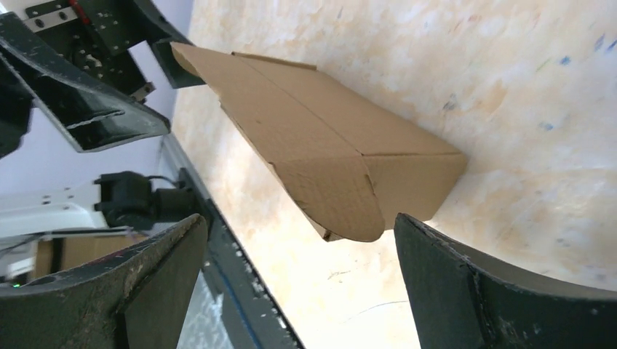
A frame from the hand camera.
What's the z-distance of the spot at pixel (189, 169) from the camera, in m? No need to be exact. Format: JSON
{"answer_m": 0.62}
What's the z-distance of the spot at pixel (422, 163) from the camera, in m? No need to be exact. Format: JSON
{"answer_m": 0.17}
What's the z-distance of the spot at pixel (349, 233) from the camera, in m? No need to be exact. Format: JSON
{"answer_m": 0.12}
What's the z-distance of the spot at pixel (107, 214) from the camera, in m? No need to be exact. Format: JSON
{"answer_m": 0.47}
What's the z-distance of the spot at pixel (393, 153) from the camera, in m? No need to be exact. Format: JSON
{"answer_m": 0.16}
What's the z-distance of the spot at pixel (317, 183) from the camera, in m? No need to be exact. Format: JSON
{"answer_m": 0.12}
